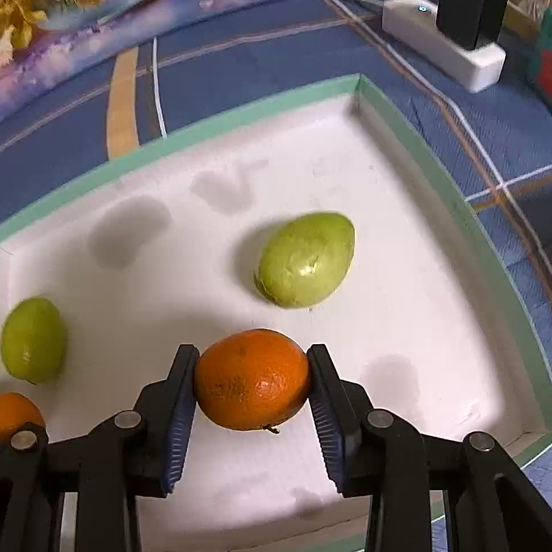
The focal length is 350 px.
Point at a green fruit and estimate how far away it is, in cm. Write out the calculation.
Position in the image: (305, 260)
Opposite edges: (282, 306), (329, 212)
Apparent size = sqrt((329 - 282)^2 + (306 - 212)^2) = 105 px
Actual size: about 4.7 cm
Depth = focal length * actual size / apparent size = 350 * 4.7 / 105 = 15.7 cm
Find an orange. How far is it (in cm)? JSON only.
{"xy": [251, 380], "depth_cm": 9.3}
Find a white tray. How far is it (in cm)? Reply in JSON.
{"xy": [144, 250], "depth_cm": 20.1}
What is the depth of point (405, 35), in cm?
23.4
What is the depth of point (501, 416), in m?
0.125
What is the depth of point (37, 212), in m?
0.207
